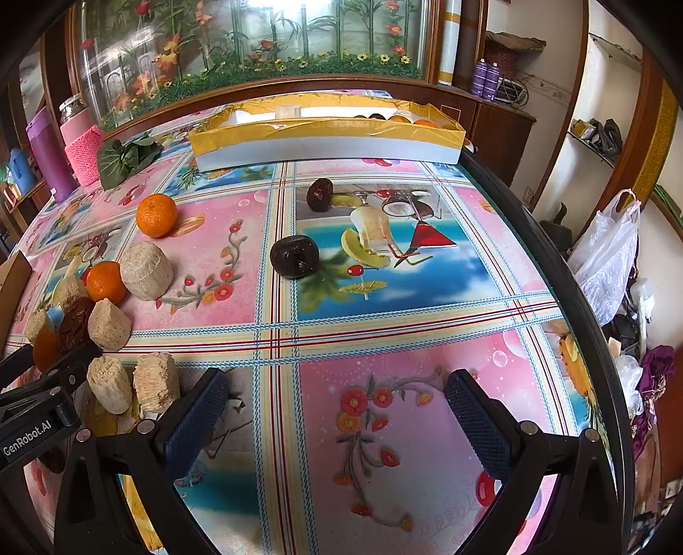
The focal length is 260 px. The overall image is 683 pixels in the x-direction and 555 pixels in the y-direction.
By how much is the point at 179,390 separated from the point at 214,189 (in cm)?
18.2

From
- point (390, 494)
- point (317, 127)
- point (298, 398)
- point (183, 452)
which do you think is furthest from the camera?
point (317, 127)

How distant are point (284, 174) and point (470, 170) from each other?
196 mm

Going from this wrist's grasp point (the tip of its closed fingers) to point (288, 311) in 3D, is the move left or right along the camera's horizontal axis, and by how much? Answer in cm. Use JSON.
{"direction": "left", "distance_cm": 2.7}

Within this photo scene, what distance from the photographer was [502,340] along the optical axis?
0.123m

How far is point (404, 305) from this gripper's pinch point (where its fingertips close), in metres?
0.047

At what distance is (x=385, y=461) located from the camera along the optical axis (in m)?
0.091

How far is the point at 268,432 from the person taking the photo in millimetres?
99

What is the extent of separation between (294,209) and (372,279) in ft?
0.280

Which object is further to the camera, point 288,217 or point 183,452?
point 288,217

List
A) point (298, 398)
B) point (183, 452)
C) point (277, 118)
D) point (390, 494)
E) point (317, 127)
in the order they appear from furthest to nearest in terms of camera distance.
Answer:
point (277, 118) → point (317, 127) → point (298, 398) → point (390, 494) → point (183, 452)

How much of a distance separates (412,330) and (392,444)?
5.7 centimetres

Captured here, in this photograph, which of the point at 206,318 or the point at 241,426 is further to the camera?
the point at 206,318

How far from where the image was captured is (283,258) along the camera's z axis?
0.137 metres

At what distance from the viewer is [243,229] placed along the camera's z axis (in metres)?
0.175

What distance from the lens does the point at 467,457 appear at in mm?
89

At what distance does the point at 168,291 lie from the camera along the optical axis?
0.468 feet

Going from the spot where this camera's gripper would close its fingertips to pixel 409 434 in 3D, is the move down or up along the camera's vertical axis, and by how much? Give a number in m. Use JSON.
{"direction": "down", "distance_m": 0.024}

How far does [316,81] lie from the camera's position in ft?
2.826

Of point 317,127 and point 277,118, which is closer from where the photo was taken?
point 317,127

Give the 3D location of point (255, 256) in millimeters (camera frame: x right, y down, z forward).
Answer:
(-52, -24, 159)

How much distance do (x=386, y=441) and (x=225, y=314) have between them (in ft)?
0.339

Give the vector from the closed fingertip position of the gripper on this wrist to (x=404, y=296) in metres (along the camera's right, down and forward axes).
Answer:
(0.036, -0.035, 0.012)

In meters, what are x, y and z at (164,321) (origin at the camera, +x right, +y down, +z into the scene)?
(-0.102, 0.016, 0.130)

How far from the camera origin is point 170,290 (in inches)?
5.65

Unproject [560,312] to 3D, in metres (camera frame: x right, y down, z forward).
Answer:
(0.155, 0.012, 0.133)

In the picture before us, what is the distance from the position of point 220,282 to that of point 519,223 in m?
0.238
